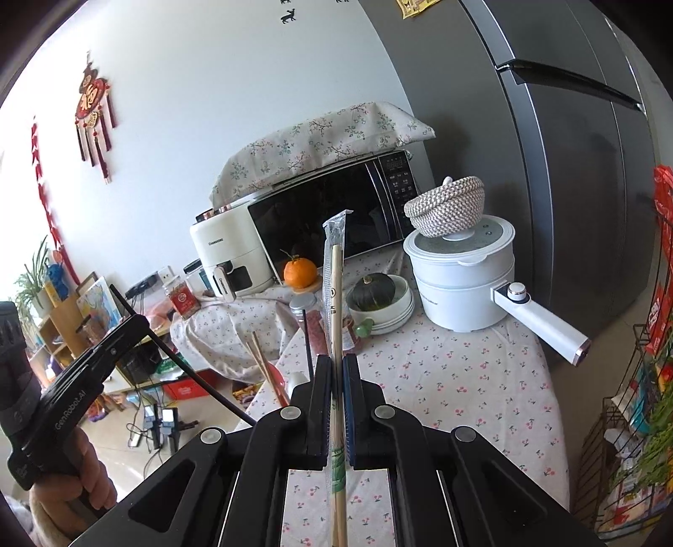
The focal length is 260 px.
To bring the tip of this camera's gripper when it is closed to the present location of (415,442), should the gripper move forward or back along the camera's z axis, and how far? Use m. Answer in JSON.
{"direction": "back", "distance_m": 0.065}

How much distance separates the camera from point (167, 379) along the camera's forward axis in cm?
91.7

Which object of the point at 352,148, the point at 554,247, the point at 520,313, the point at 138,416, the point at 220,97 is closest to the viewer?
the point at 520,313

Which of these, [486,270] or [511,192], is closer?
[486,270]

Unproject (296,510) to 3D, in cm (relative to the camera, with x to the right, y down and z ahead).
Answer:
(-6.2, 31.9, 28.5)

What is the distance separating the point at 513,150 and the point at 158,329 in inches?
51.03

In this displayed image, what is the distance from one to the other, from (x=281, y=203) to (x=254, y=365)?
0.550 m

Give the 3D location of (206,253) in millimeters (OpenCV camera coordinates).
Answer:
(-420, -138, 744)

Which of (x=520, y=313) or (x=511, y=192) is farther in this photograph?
(x=511, y=192)

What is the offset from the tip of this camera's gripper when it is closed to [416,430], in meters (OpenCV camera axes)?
(0.023, 0.005, -0.059)

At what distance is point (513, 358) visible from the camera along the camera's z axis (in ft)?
1.259

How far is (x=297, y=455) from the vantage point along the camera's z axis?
66mm

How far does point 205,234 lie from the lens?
0.712m

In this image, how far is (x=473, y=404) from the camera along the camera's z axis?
1.149 feet

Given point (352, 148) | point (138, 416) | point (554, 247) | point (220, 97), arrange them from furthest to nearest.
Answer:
point (138, 416)
point (220, 97)
point (352, 148)
point (554, 247)

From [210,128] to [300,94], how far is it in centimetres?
37.6

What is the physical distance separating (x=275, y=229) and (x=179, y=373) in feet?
2.415

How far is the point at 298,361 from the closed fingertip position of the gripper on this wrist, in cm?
49.8

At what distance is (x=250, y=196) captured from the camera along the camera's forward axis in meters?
0.622

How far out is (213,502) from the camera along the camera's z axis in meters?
0.044

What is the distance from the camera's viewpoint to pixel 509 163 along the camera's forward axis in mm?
429

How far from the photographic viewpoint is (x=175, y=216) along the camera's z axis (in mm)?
931

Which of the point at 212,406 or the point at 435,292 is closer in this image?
the point at 435,292

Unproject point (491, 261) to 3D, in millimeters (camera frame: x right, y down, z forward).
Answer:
(262, -59, 384)

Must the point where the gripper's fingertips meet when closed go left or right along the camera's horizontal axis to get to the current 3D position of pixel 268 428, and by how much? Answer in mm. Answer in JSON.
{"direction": "left", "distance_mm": 23}

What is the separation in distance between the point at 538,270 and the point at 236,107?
1.127m

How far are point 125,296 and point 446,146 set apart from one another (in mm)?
1544
